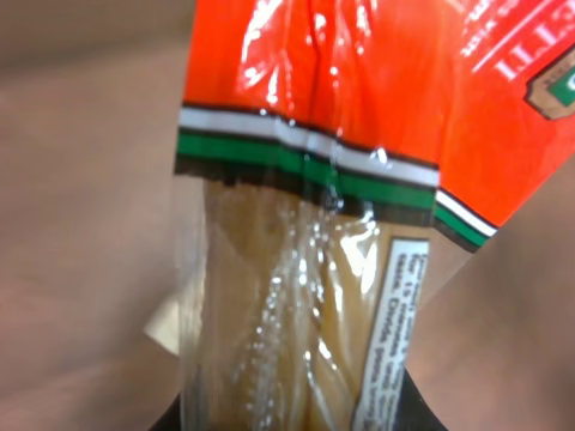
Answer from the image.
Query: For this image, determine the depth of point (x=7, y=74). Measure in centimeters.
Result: Looks like 49.5 cm.
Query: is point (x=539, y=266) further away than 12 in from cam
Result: Yes
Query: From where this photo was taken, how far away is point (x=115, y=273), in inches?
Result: The depth is 18.3 in.
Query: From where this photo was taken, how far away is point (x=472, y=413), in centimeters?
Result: Close to 50.8 cm.
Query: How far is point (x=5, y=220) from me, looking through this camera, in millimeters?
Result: Approximately 453 mm.
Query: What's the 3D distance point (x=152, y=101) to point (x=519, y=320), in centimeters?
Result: Around 60.1 cm, point to point.
